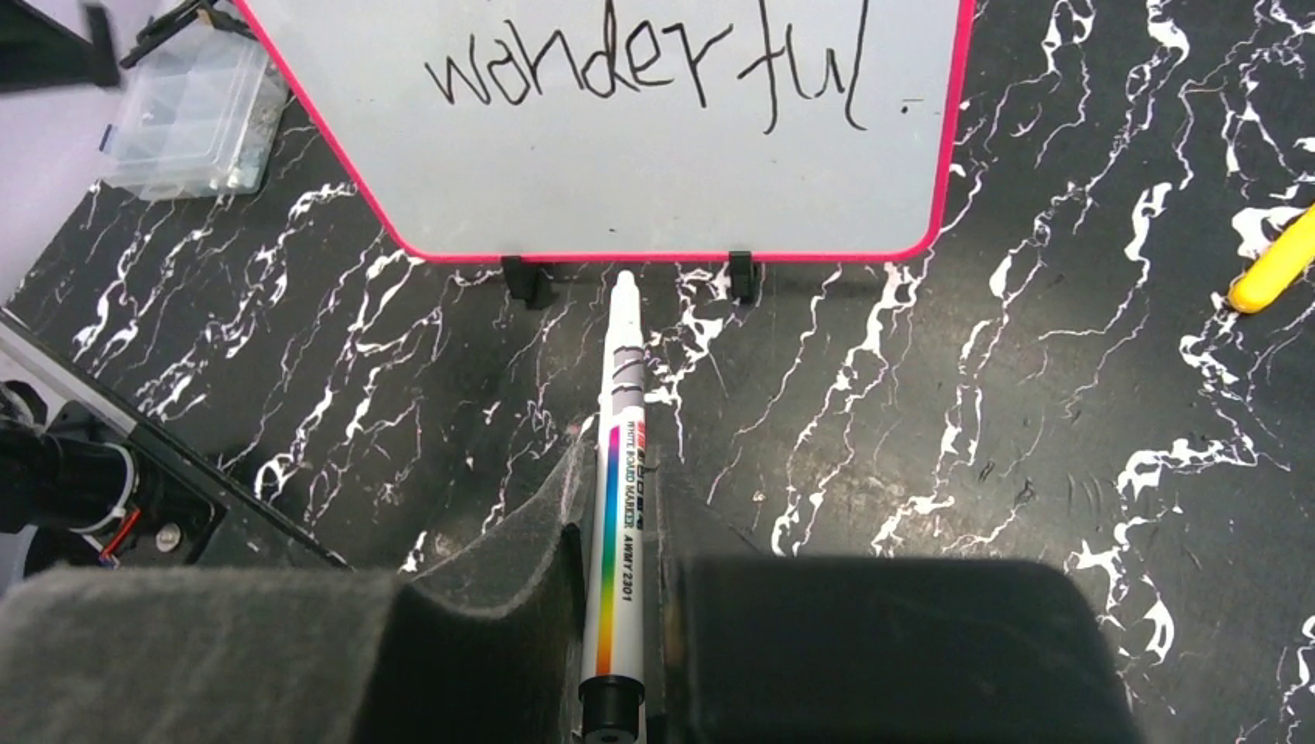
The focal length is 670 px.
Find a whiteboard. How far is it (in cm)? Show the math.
Pixel: (563, 130)
Opposite edges: (321, 130), (954, 130)
Size in pixels = 954 - 321 = 633 px
Physical size ~ 34.9 cm
Distance from the camera = focal length * physical size / size in pixels = 670 * 34.9 / 633 = 36.9 cm
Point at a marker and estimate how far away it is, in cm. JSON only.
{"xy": [1275, 270], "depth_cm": 33.3}
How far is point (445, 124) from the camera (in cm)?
37.5
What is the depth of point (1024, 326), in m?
0.372
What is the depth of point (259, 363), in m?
0.504
